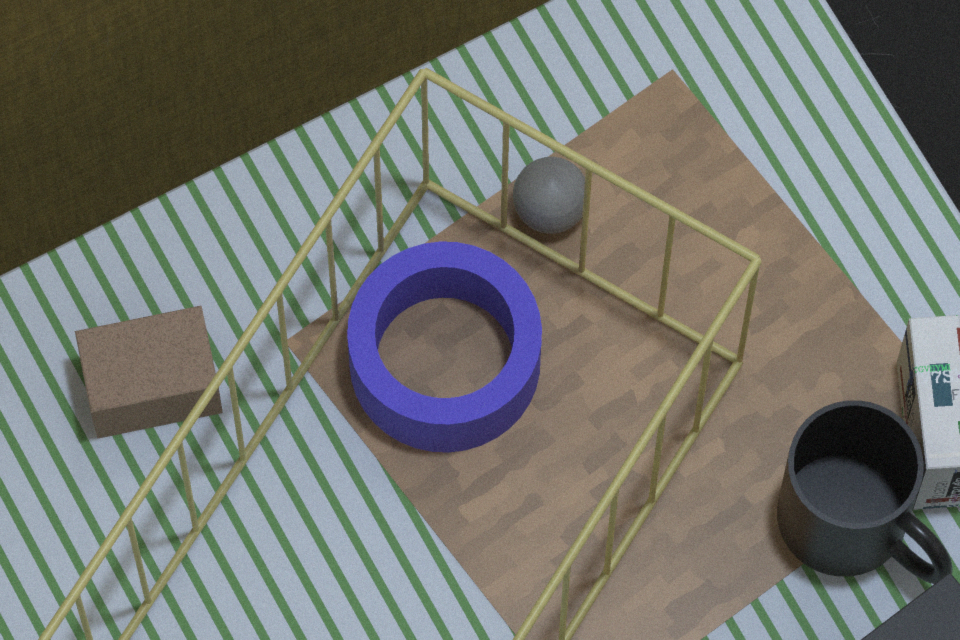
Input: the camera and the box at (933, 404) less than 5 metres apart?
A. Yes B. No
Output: A. Yes
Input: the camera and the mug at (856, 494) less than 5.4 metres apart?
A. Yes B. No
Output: A. Yes
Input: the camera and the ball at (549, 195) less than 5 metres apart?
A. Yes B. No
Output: A. Yes
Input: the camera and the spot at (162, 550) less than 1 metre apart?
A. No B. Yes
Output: A. No
